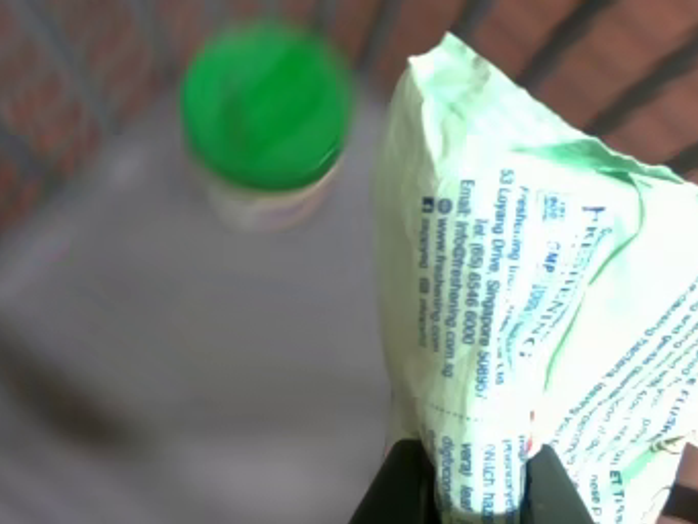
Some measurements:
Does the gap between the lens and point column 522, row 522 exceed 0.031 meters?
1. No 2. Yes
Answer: 2.
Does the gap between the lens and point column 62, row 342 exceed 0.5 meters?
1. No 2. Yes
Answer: 1.
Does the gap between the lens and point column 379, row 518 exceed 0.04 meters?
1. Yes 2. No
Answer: 1.
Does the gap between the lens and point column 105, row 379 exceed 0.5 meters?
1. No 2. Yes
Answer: 1.
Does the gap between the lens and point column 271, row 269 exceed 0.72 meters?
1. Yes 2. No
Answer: 2.
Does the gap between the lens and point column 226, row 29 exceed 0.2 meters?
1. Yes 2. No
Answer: 1.
